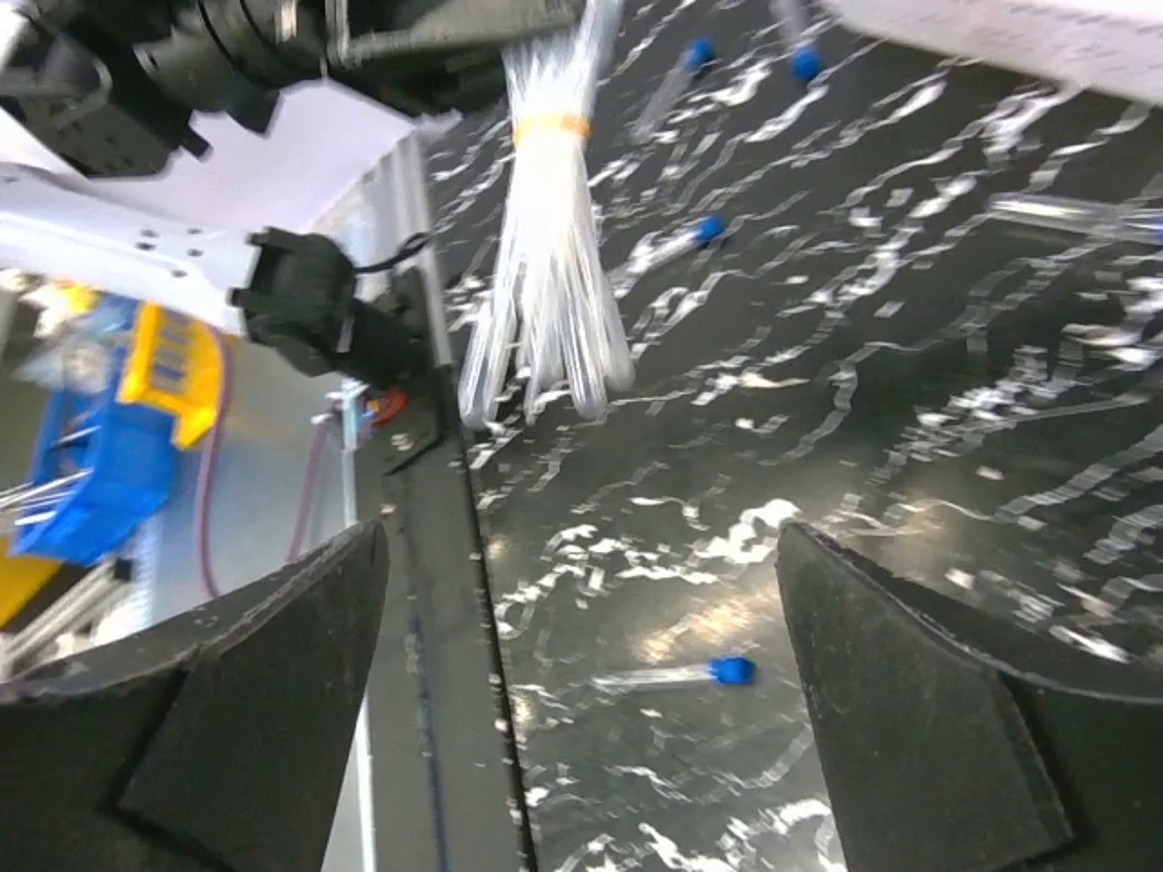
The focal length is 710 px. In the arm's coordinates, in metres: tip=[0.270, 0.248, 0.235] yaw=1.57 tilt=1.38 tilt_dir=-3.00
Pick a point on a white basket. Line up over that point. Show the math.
White basket: pixel (1087, 44)
Going straight down, the gripper lands at: (873, 673)
Offset right in the image: about 0.149 m
Offset up in the image: about 0.241 m
Image right, in the arm's axes = (cos(yaw), sin(yaw)) = (cos(1.57), sin(1.57)) = (0.001, 1.000)
Image up, in the arm's axes = (-sin(yaw), cos(yaw)) = (-1.000, 0.001)
Move = offset right * image right + offset up * image up = 0.149 * (0.001, 1.000) + 0.241 * (-1.000, 0.001) = (-0.241, 0.149) m
Goal = tip + move = (0.270, 0.248) + (-0.241, 0.149) = (0.029, 0.397) m
Length of the move = sqrt((-0.241)^2 + 0.149^2) = 0.283 m
Lined up before moving (within 0.02 m)? 0.283 >= 0.02, so no
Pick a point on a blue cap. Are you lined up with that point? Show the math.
Blue cap: pixel (729, 671)
Going straight down, the gripper lands at: (873, 673)
Offset right in the image: about -0.064 m
Offset up in the image: about 0.005 m
Image right, in the arm's axes = (cos(yaw), sin(yaw)) = (cos(1.57), sin(1.57)) = (0.001, 1.000)
Image up, in the arm's axes = (-sin(yaw), cos(yaw)) = (-1.000, 0.001)
Move = offset right * image right + offset up * image up = -0.064 * (0.001, 1.000) + 0.005 * (-1.000, 0.001) = (-0.005, -0.064) m
Goal = tip + move = (0.270, 0.248) + (-0.005, -0.064) = (0.265, 0.184) m
Length of the move = sqrt((-0.005)^2 + (-0.064)^2) = 0.064 m
Lined up (within 0.02 m)? 0.064 >= 0.02, so no
